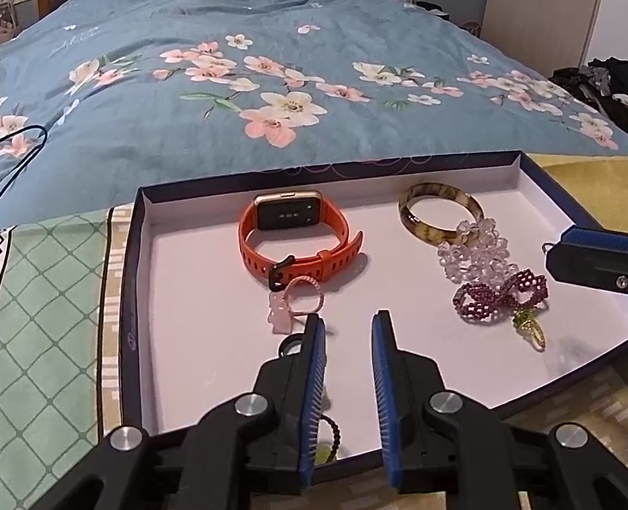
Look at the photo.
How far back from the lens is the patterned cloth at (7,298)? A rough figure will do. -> 0.21 m
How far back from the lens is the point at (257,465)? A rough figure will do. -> 0.07 m
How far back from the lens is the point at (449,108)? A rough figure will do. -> 0.62 m
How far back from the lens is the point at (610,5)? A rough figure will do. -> 1.25 m
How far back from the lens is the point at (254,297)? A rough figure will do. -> 0.23 m
